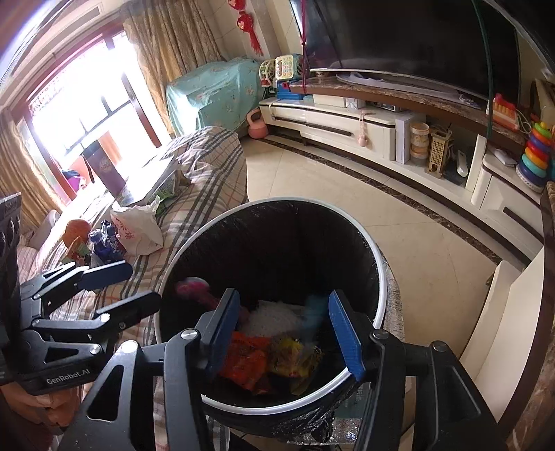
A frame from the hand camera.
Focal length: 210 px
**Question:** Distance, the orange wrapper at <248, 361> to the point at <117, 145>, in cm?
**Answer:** 414.8cm

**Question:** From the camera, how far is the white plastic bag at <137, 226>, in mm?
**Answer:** 238mm

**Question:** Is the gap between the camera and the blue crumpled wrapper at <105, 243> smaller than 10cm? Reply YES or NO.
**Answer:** NO

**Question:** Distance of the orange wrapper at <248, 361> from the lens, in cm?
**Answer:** 18.5cm

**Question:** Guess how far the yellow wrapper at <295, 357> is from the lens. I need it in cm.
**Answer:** 20.3cm

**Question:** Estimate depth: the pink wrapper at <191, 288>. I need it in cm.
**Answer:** 19.7cm

